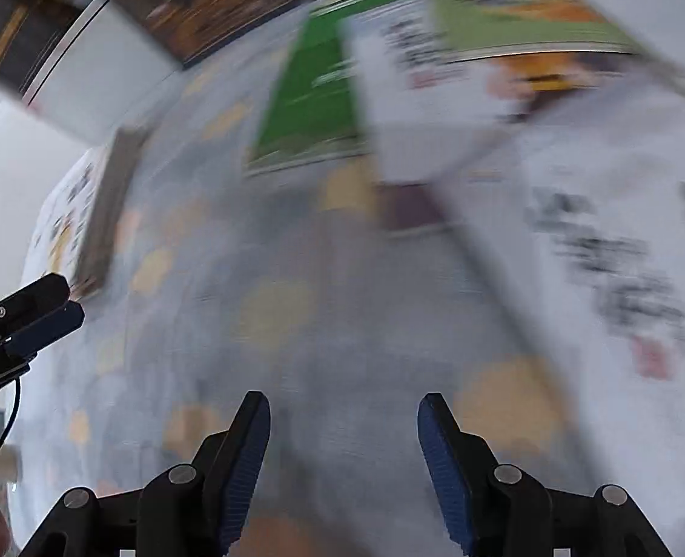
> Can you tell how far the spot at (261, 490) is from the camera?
Around 174 millimeters
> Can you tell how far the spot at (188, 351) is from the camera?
Around 231 millimeters
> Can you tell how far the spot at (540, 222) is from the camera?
Around 143 millimeters
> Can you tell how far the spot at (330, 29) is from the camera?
Around 282 millimeters
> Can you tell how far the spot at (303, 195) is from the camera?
Around 224 millimeters
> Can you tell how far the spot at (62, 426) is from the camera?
Around 307 millimeters
